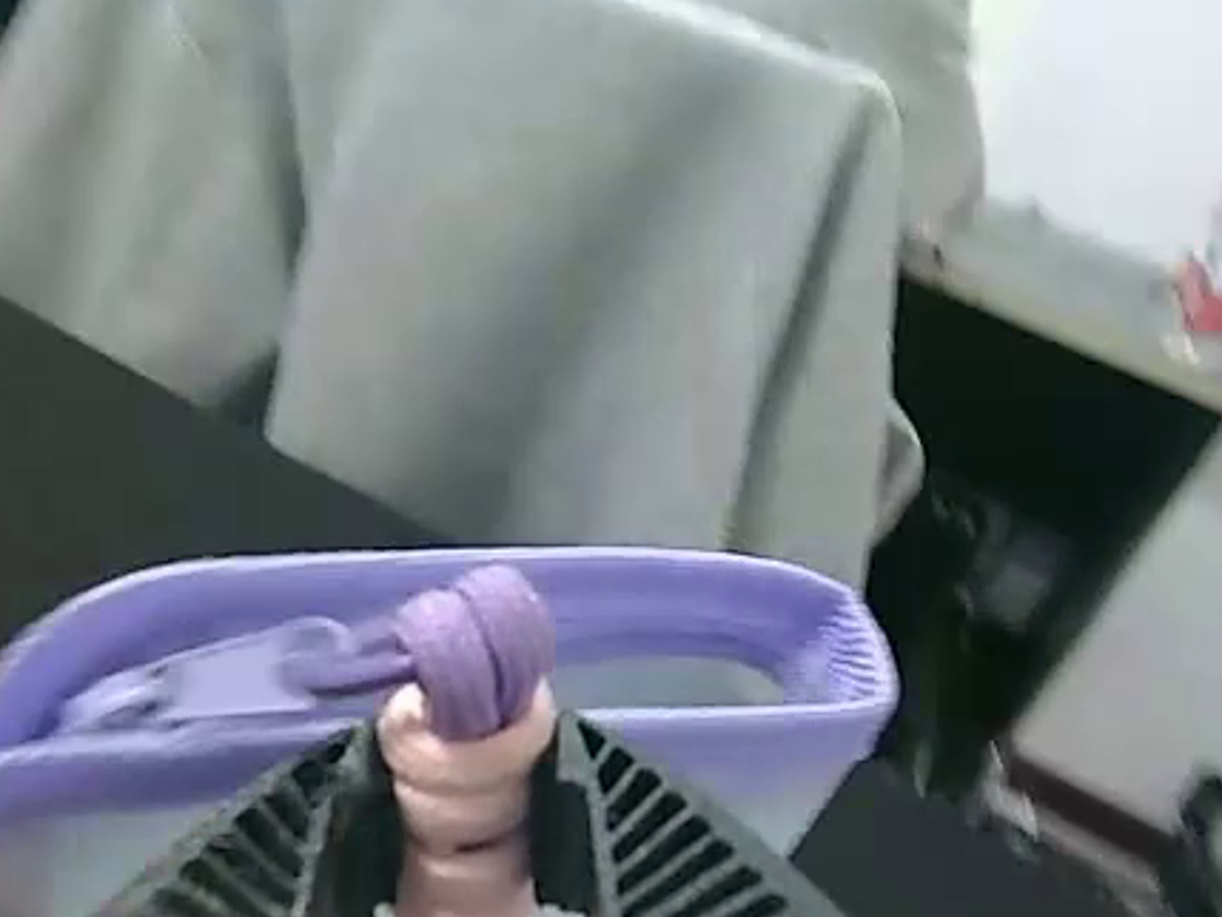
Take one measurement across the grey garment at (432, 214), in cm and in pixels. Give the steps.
Real size ≈ 50.3 cm
Opposite edges: (4, 51), (888, 389)
Size in the image = √((888 - 4)² + (389 - 51)²) = 946 px
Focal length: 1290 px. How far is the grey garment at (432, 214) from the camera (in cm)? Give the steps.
Distance from the camera = focal length × real size / size in the image = 1290 × 50.3 / 946 = 68.6 cm
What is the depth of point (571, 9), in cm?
59.7
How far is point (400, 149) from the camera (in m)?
0.64
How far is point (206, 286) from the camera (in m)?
0.73
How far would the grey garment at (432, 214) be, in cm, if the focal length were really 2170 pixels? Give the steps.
Distance from the camera = focal length × real size / size in the image = 2170 × 50.3 / 946 = 115.4 cm
